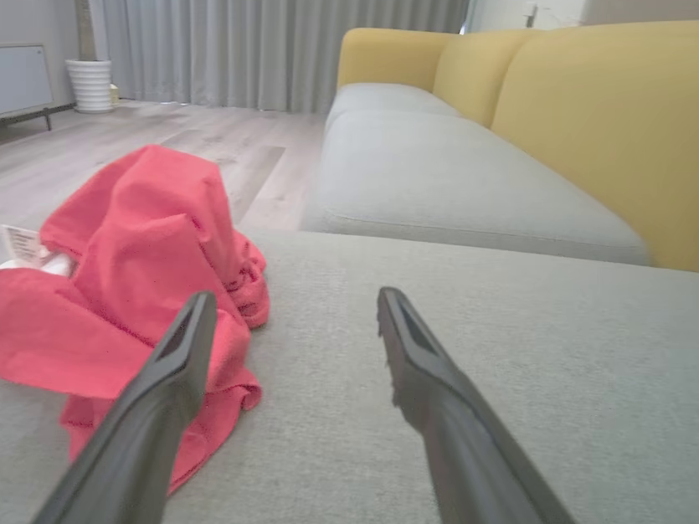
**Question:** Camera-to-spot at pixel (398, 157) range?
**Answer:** That's 87.9 centimetres.

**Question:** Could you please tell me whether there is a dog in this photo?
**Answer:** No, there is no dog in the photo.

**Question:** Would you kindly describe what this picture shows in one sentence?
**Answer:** A two-fingered gripper is held over the grey seat of a yellow and grey sofa, with a crumpled pinkish-red cloth item on the left and a wooden floor and grey curtains in the background.

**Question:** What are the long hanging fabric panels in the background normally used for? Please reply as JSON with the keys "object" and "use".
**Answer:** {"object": "curtains", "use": "covering a window to block light and give privacy"}

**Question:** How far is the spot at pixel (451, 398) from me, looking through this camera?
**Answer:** 7.4 centimetres.

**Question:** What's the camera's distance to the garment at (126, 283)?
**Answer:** It's 22.4 centimetres away.

